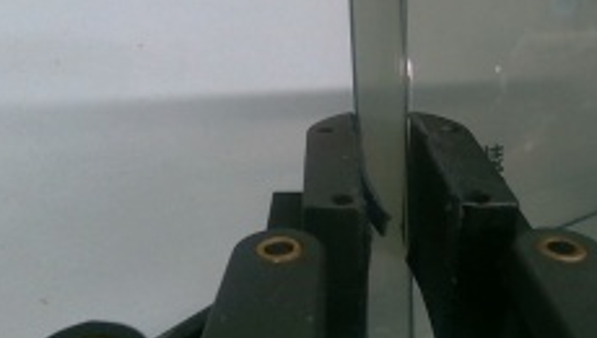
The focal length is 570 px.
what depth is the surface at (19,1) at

6.2 inches

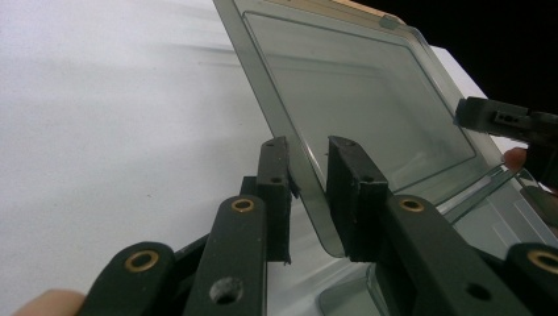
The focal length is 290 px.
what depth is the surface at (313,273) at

4.7 inches

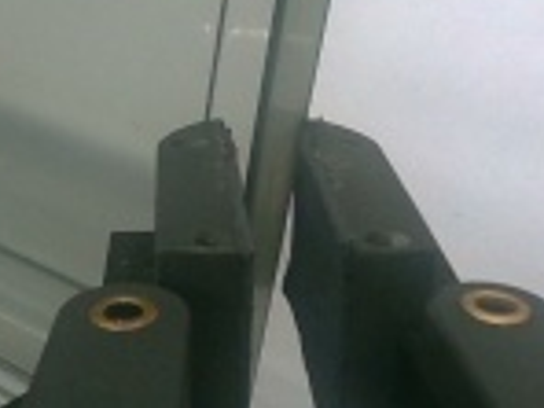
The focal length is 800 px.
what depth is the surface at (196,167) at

3.7 inches

